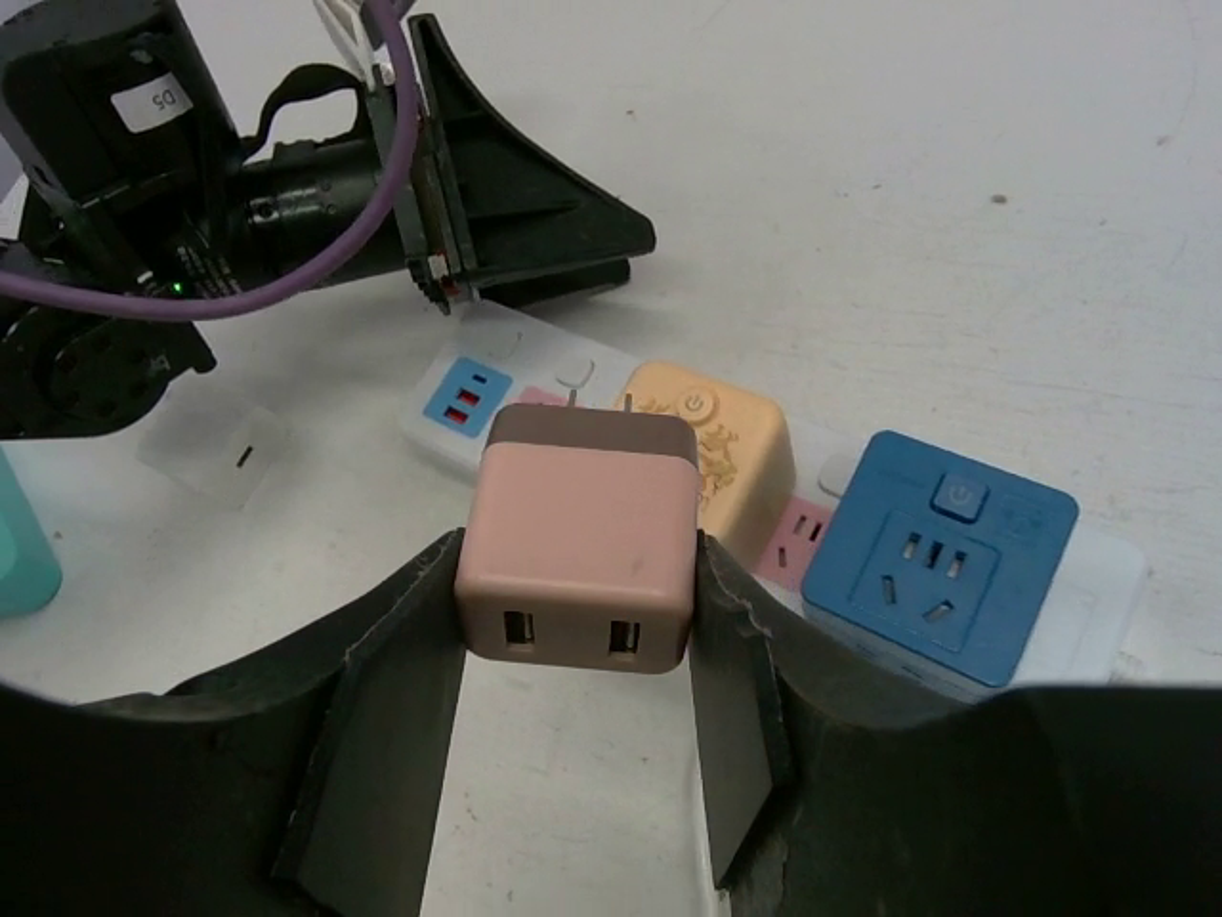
gripper aperture needed for the plug?
Answer:
Roughly 0.039 meters
What depth would a depth sensor at the camera report for the strip?
Answer:
Roughly 0.348 meters
How far is the strip near (459, 402) away from the plug near (573, 545)?
Answer:
Roughly 0.236 meters
What's the depth of the plug in this frame?
Answer:
Roughly 0.125 meters
